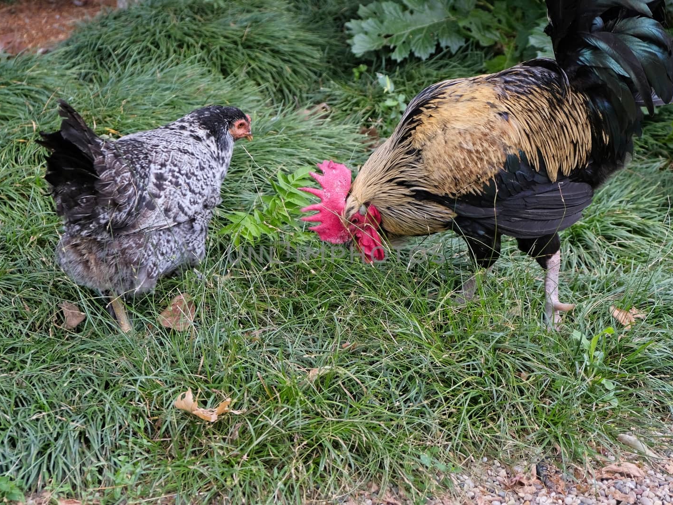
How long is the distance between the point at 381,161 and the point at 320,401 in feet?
4.53

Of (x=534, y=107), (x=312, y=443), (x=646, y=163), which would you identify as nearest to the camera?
(x=312, y=443)

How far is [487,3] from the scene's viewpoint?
20.5ft

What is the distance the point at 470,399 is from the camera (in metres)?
3.39

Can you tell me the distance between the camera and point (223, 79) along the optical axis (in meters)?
5.80

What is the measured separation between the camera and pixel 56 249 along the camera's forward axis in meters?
3.79

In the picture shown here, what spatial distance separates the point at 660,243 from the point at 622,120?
1.51 metres

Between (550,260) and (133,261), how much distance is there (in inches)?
95.4

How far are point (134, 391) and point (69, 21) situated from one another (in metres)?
4.71

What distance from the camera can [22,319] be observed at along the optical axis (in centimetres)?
372

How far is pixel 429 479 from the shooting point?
9.91ft

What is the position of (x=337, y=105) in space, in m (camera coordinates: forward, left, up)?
(6.02, -0.01, 1.34)

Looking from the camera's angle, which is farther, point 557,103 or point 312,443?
point 557,103

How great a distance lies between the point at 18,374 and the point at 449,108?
2587mm

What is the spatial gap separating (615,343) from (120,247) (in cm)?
276

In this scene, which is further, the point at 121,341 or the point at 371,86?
the point at 371,86

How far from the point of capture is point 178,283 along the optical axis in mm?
3958

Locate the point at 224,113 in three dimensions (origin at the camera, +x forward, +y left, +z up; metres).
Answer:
(4.36, 0.74, 0.92)

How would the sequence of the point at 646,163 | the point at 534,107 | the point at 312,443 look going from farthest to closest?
1. the point at 646,163
2. the point at 534,107
3. the point at 312,443

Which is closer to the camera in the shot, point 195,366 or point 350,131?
point 195,366

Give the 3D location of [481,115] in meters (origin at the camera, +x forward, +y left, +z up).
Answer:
(3.55, -0.78, 0.74)

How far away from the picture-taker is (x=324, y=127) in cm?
552

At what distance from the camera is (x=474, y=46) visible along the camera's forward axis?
20.8 ft
